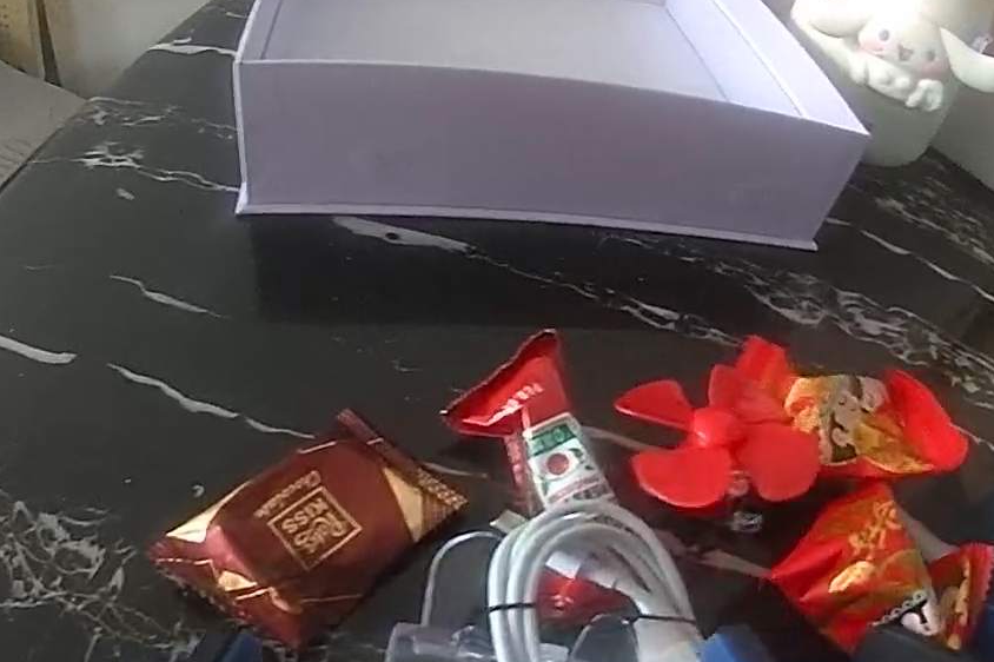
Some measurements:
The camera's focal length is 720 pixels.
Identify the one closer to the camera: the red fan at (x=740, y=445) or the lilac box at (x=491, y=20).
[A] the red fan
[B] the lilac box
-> A
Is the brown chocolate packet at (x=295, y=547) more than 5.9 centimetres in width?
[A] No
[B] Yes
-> A
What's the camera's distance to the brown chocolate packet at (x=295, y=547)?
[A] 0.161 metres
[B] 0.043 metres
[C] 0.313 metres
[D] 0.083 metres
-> A
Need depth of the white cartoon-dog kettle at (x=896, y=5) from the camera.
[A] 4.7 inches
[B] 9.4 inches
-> B
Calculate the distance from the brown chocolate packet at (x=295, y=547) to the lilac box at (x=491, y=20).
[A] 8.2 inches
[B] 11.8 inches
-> B
